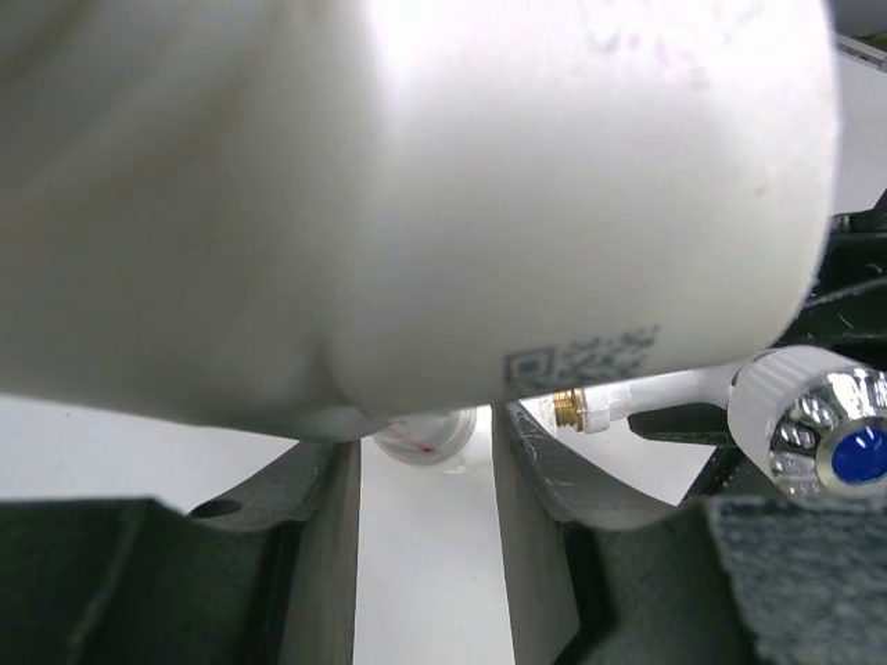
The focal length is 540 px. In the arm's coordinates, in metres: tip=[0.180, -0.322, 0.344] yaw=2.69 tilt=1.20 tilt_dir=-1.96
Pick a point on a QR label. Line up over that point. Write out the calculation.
QR label: at (602, 359)
Where the gripper would land: (462, 426)
Offset right in the picture ≈ 0.034 m
Offset up in the picture ≈ -0.008 m, after correcting for the viewing angle (in raw pixels, the point is above the landing spot)
Picture right, in the arm's axes = (cos(yaw), sin(yaw)) = (cos(2.69), sin(2.69)) = (-0.900, 0.436)
Picture up, in the arm's axes = (-sin(yaw), cos(yaw)) = (-0.436, -0.900)
Move = offset right × picture right + offset up × picture up = 0.034 × (-0.900, 0.436) + (-0.008) × (-0.436, -0.900) = (-0.027, 0.022) m
Target = tip + move = (0.180, -0.322) + (-0.027, 0.022) = (0.153, -0.300) m
Length of the move = √((-0.027)² + 0.022²) = 0.035 m
Lined up before the move (within 0.02 m)? 0.035 ≥ 0.02, so no
